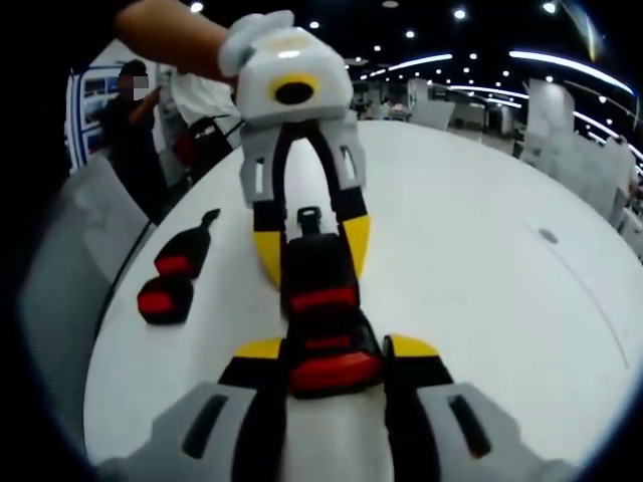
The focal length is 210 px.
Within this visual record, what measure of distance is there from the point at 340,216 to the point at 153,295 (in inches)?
6.62

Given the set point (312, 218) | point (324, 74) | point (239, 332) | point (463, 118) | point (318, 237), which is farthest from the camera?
point (463, 118)

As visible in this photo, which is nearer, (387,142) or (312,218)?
(312,218)

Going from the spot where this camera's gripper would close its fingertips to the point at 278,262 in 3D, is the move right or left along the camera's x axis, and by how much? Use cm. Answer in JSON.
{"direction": "left", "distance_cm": 4.2}

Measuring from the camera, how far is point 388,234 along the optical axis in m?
0.217

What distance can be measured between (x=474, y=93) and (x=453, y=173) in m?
6.029

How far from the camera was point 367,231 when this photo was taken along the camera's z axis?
159 mm

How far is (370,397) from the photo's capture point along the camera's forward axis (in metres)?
0.096

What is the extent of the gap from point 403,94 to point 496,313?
6.297m

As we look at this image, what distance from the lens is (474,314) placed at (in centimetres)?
12.8

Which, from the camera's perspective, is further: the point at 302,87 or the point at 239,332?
the point at 239,332

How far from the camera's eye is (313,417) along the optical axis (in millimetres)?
88

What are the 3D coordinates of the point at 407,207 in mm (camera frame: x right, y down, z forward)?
(103, -50, 263)

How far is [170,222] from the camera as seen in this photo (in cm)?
29.7

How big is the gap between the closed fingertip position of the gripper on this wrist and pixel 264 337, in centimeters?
4.9

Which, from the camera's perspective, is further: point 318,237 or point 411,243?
point 411,243

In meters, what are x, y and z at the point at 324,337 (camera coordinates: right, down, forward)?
(-0.003, 0.048, 0.103)

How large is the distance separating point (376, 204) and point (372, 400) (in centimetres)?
23.1

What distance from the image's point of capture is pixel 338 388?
0.332 ft

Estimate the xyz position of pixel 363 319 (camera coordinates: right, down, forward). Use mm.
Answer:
(20, 43, 117)

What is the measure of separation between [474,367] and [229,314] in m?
0.182

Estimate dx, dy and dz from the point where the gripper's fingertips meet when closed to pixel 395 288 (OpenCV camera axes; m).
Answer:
(0.048, -0.028, 0.033)

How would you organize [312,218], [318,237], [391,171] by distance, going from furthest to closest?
[391,171] > [312,218] > [318,237]

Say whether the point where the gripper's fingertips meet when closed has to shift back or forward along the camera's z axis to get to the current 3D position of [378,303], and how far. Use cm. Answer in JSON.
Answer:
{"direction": "forward", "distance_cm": 2.4}

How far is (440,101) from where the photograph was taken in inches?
40.50

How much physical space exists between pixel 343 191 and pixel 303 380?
0.420 ft

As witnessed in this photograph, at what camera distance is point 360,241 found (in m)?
0.160
